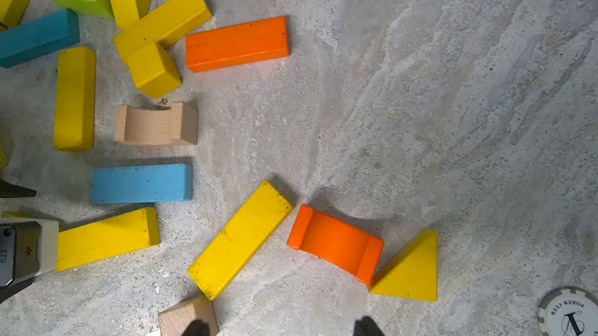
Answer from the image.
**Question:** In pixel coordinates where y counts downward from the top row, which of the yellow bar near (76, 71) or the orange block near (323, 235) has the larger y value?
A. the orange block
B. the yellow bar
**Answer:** A

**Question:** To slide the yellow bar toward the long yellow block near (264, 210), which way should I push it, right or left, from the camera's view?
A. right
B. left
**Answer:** A

